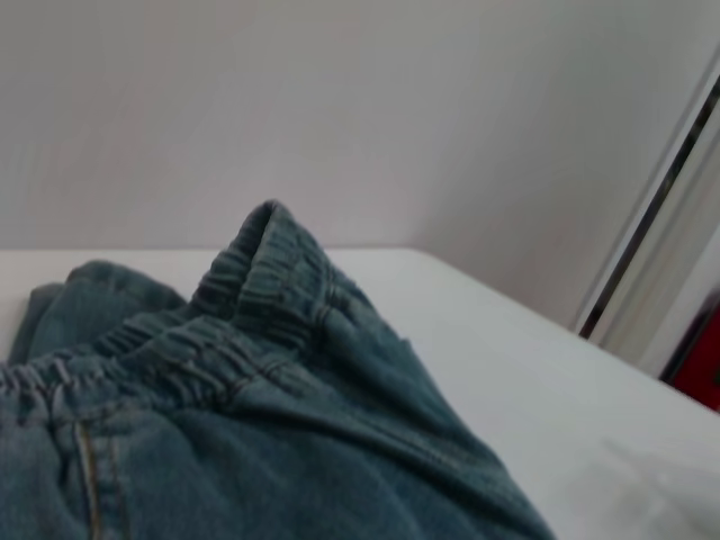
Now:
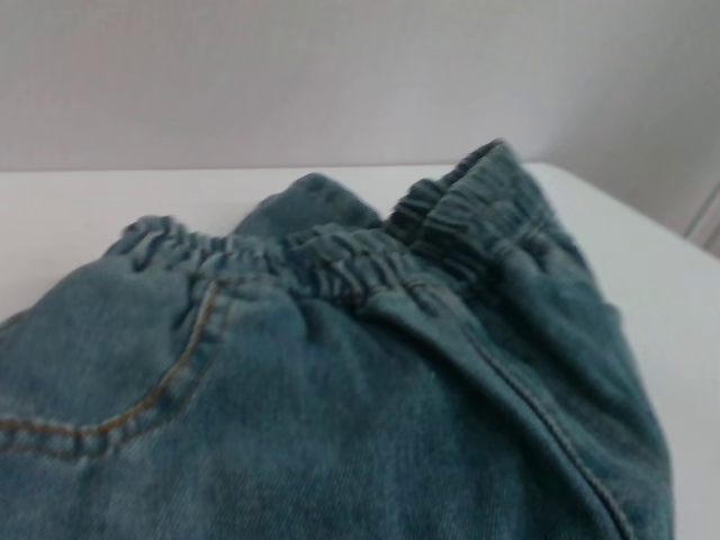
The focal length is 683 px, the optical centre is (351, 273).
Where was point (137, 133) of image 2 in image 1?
out of view
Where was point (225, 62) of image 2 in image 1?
[64, 156]
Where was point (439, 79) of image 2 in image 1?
[295, 174]
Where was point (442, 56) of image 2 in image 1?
[295, 154]
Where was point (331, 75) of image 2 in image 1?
[180, 170]
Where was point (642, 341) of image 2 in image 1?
[476, 405]
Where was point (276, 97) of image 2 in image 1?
[122, 189]
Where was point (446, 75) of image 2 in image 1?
[301, 171]
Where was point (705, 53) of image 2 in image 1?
[563, 152]
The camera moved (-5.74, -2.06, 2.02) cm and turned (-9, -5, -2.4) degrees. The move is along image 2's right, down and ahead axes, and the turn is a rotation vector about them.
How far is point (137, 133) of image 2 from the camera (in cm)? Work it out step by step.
Match in image 1: out of view, so can't triangulate
Depth by eye ≈ 36.1 cm
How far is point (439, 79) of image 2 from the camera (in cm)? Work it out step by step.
Match in image 1: (295, 174)
Lens distortion: small
Without the rotation = (295, 174) rotated by (9, 5, 2.4) degrees = (361, 60)
Shift in x = 361 − 439 = -78 px
Pixels from centre = 361 − 351 = 10 px
Depth = (focal length × move right − pixels from centre × move ahead) ÷ shift = (683 × (-5.74) − 10 × 2.02) ÷ (-78) = (-3920.42 − 20.2) ÷ (-78) = -3940.62 ÷ (-78) = 50.5 cm
